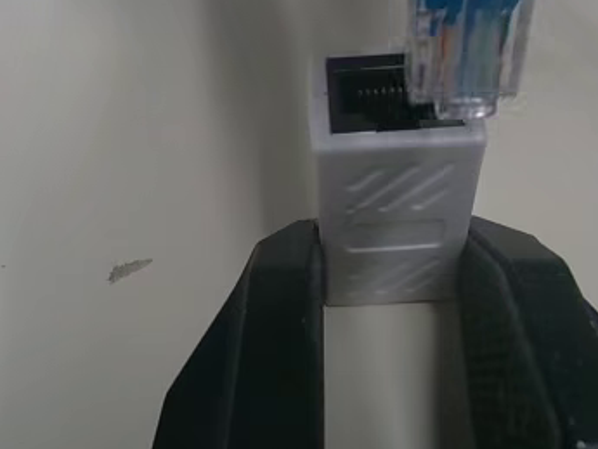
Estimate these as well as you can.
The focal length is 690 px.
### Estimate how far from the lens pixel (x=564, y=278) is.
Roughly 2.9 inches

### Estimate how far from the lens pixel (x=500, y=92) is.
Roughly 2.8 inches

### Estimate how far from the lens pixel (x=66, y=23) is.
Roughly 5.6 inches

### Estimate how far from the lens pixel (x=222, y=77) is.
Roughly 5.1 inches

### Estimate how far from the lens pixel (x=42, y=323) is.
Roughly 4.0 inches

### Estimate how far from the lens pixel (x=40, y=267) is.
Roughly 4.2 inches

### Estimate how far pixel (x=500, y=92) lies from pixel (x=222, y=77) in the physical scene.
Roughly 2.8 inches

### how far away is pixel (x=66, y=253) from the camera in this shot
Roughly 4.2 inches

